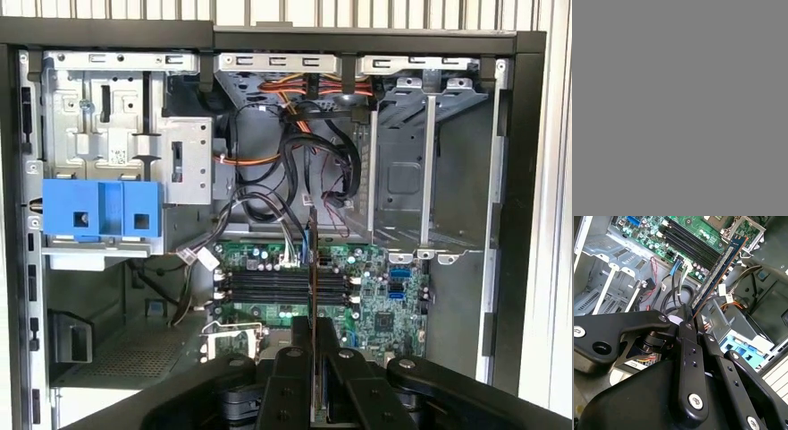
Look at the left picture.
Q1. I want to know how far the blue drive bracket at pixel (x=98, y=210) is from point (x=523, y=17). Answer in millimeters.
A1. I get 472 mm.

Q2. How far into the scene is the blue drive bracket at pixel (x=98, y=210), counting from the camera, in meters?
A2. It's 0.242 m away.

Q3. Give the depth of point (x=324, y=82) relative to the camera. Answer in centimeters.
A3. The camera is 24.5 cm from point (x=324, y=82).

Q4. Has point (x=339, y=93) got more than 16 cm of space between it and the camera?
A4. yes

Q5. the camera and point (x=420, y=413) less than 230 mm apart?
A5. yes

